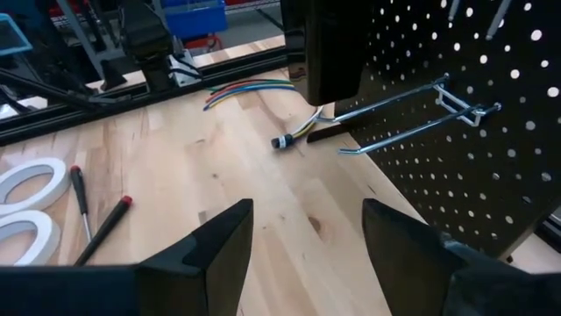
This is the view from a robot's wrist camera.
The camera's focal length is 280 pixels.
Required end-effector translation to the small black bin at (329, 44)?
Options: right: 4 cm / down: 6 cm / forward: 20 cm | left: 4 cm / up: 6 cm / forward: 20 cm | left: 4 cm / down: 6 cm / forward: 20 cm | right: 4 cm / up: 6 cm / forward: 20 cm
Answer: right: 4 cm / up: 6 cm / forward: 20 cm
